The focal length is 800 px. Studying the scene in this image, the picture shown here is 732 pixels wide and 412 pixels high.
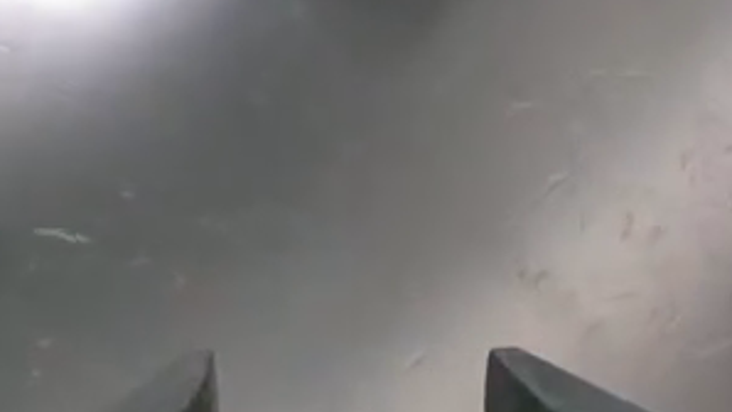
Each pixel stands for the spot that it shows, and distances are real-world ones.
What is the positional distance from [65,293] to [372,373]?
91 mm

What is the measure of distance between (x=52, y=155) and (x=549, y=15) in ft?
0.672

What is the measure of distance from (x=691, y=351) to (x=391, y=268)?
3.47 inches

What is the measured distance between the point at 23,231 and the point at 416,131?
13.6 cm

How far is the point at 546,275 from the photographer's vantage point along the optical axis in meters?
0.248

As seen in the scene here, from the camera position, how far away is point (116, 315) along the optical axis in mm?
219

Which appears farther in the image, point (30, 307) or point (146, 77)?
point (146, 77)

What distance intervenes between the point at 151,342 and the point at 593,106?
182 mm

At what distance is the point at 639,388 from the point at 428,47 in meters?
0.153

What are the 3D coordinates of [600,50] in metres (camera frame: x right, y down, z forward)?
(0.090, -0.061, 0.327)

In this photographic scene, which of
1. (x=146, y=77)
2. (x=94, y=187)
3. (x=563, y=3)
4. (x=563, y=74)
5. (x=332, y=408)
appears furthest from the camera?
(x=563, y=3)

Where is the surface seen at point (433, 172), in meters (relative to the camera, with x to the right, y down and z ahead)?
(0.022, -0.011, 0.271)

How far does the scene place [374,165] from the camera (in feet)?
0.886

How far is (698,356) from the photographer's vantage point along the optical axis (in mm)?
235

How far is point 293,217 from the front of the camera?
0.251 metres

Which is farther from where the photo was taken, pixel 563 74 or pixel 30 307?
pixel 563 74

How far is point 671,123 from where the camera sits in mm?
301

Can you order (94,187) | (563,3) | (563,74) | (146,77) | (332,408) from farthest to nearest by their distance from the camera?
(563,3) > (563,74) > (146,77) > (94,187) > (332,408)

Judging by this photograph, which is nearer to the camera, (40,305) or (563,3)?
(40,305)

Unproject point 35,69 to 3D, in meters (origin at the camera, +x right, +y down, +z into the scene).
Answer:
(-0.121, -0.050, 0.283)

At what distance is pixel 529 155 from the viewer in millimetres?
282

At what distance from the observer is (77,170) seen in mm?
253

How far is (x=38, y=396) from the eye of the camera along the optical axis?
0.199 metres
